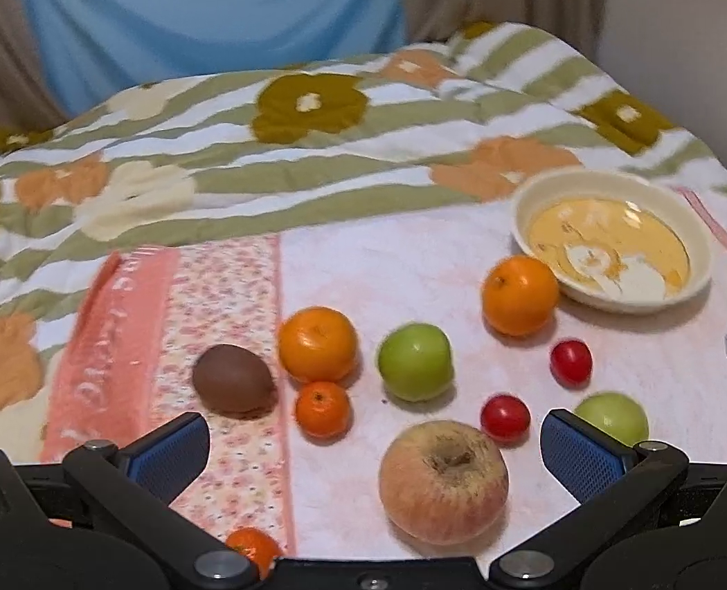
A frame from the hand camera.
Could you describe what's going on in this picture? Several round, fruit-like items in orange, green, red and brown are spread out on a pink and white cloth, along with a shallow cream bowl. Behind them is a striped, flowery bedcover with a blue fabric hanging further back. Two dark gripper jaws with blue pads reach in from the bottom.
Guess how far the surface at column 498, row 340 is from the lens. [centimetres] The scene depth at the surface at column 498, row 340 is 38.9 centimeters.
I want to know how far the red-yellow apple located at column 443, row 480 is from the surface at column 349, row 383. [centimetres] The distance from the red-yellow apple located at column 443, row 480 to the surface at column 349, row 383 is 14.0 centimeters.
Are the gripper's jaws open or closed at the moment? The gripper's jaws are open.
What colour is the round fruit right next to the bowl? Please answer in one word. Orange
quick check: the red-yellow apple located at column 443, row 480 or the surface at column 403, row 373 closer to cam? Checking the red-yellow apple located at column 443, row 480 against the surface at column 403, row 373, the one with less depth is the red-yellow apple located at column 443, row 480.
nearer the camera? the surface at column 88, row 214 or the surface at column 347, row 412 For the surface at column 88, row 214 versus the surface at column 347, row 412, closer to the camera is the surface at column 347, row 412.
